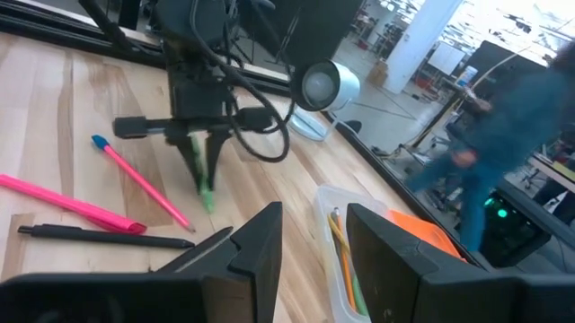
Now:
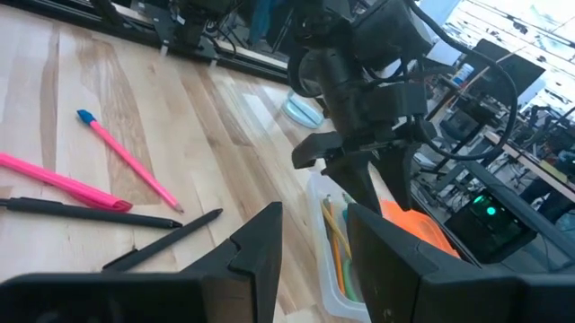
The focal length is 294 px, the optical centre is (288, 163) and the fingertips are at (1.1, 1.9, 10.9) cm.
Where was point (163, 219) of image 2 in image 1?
[176, 239]
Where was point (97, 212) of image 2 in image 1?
[114, 235]
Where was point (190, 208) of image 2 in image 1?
[202, 227]
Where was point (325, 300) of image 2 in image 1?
[335, 314]
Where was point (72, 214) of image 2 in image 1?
[91, 239]
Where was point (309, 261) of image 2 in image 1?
[319, 276]
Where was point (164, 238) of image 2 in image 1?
[178, 258]
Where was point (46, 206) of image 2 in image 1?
[66, 232]
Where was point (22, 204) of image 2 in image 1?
[44, 230]
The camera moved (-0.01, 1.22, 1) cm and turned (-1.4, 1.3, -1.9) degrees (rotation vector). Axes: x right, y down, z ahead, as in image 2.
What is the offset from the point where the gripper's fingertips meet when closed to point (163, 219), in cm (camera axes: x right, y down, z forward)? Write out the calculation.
In image 1: (176, 239)
Lens distortion: small
With the camera's turn undone = (176, 239) rotated by (1.4, -1.3, 1.9) degrees = (167, 228)
Shift in y = 228 − 219 = 9 px, too small to triangulate
Estimated depth ≈ 29.0 cm
Right of the camera = (x − centre x) × depth ÷ focal length = (163 − 288) × 29.0 ÷ 294 = -12.3 cm
Down from the camera = (y − centre y) × depth ÷ focal length = (219 − 163) × 29.0 ÷ 294 = 5.5 cm
From the fingertips = (right, down, depth) − fingertips = (-12.3, 5.5, 29.0) − (1.1, 1.9, 10.9) = (-13.4, 3.6, 18.1) cm
If I closed now, would that point be between the fingertips? no
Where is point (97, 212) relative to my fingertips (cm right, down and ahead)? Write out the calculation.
In image 1: (114, 235)
Lens distortion: small, but the parallax is too slight for a reliable depth
Estimated depth ≈ 26.0 cm
Right of the camera ≈ -17.1 cm
Down from the camera ≈ 4.3 cm
From the fingertips = (right, down, depth) − fingertips = (-17.1, 4.3, 26.0) − (1.1, 1.9, 10.9) = (-18.2, 2.4, 15.1) cm
If I closed now, would that point be between the fingertips? no
